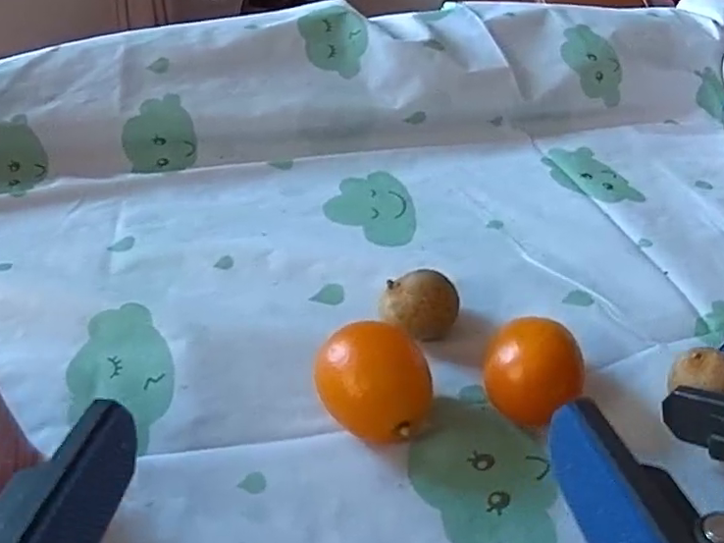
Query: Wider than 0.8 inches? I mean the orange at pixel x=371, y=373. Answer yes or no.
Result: Yes.
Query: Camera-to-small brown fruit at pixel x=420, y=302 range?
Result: 8.3 inches.
